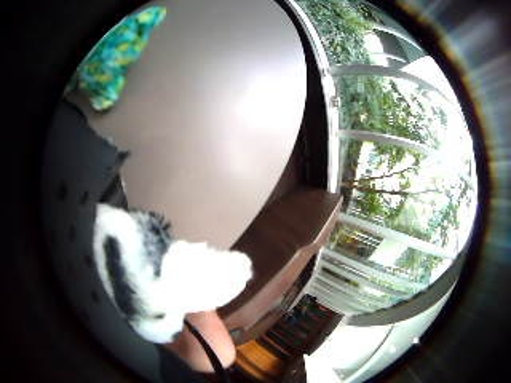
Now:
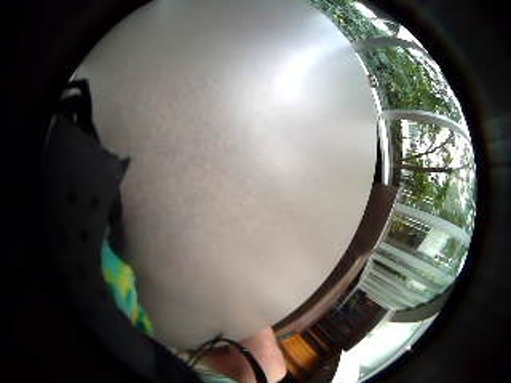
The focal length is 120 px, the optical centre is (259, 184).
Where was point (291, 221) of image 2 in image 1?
[202, 114]
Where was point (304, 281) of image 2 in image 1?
[218, 211]
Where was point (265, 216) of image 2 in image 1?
[186, 100]
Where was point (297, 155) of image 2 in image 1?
[216, 79]
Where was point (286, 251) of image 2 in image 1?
[195, 141]
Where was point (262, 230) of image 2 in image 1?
[181, 109]
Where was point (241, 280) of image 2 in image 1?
[153, 152]
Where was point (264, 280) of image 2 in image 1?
[171, 167]
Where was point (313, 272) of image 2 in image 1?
[228, 202]
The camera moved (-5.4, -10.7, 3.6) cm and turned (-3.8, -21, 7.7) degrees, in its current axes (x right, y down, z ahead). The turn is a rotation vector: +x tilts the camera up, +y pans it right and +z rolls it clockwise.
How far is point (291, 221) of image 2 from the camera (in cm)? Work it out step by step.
In image 1: (202, 114)
Lens distortion: too large to triangulate
Depth by eye ≈ 8.9 cm
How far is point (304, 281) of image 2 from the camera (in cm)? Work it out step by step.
In image 1: (218, 211)
Lens distortion: too large to triangulate
Depth by eye ≈ 13.2 cm
